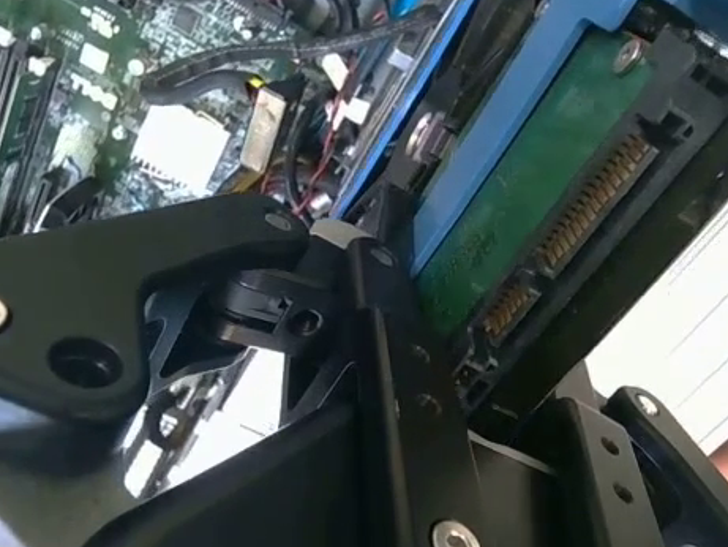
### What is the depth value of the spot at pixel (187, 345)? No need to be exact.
The estimated depth of the spot at pixel (187, 345) from the camera is 4 inches.

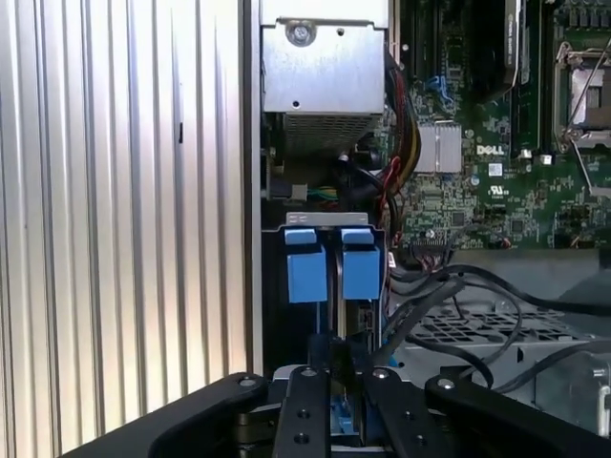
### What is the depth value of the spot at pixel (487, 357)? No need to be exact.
The estimated depth of the spot at pixel (487, 357) from the camera is 11 inches.

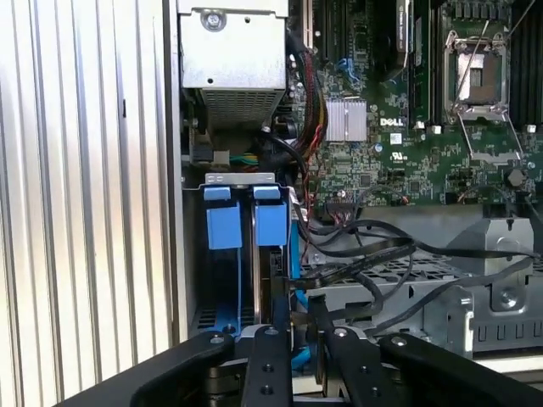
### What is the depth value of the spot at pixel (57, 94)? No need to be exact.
The estimated depth of the spot at pixel (57, 94) from the camera is 13 inches.

